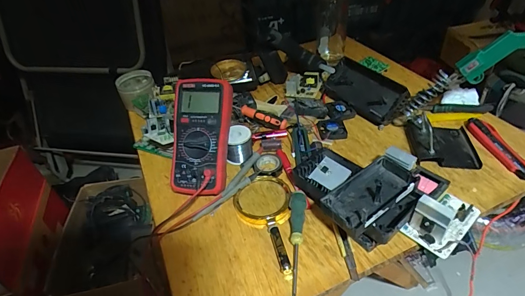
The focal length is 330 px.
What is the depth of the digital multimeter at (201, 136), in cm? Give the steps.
Edges: (208, 78), (201, 195)
Actual size: about 19.0 cm
Apparent size = sqrt((208 - 201)^2 + (195 - 78)^2) = 117 px
Distance from the camera = focal length * actual size / apparent size = 330 * 19.0 / 117 = 53.6 cm
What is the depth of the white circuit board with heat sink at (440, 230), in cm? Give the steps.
Edges: (456, 197), (423, 247)
Actual size: about 8.2 cm
Apparent size = sqrt((456 - 423)^2 + (247 - 197)^2) = 60 px
Distance from the camera = focal length * actual size / apparent size = 330 * 8.2 / 60 = 45.1 cm
